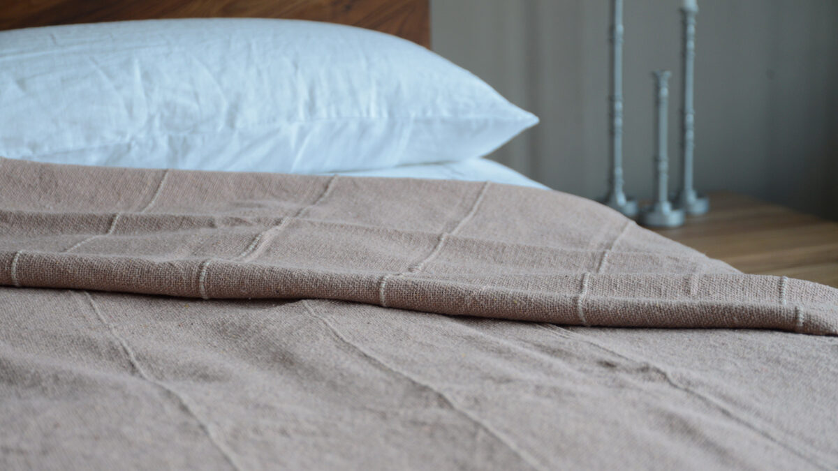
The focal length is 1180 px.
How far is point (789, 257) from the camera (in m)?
1.45
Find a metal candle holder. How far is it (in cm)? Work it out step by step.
Location: (660, 201)
Edge pixels: (660, 70), (662, 226)
Apparent size = √((662 - 660)² + (226 - 70)²) = 156 px
Physical size ≈ 22.0 cm
Depth = focal length · physical size / apparent size = 1180 · 22.0 / 156 = 166.4 cm
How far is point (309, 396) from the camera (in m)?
0.95
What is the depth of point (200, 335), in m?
1.03
